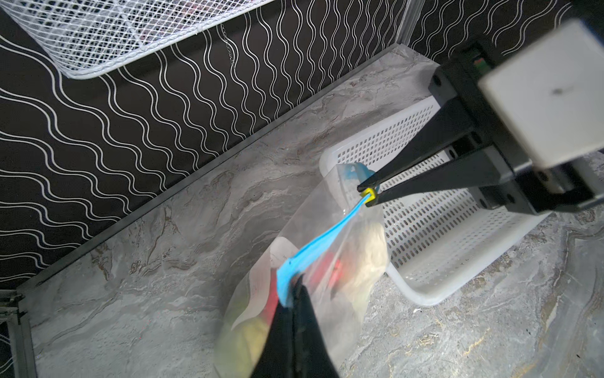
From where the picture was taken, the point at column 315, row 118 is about five hundred sixty-six millimetres away.
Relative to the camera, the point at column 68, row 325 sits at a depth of three hundred fifty-six millimetres.
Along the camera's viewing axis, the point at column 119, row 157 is three hundred eighty-nine millimetres out.
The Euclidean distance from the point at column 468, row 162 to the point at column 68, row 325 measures five hundred eighty-nine millimetres.
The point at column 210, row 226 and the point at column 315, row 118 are three hundred fifty-four millimetres apart.
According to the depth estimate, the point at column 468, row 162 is one hundred nineteen millimetres from the camera.
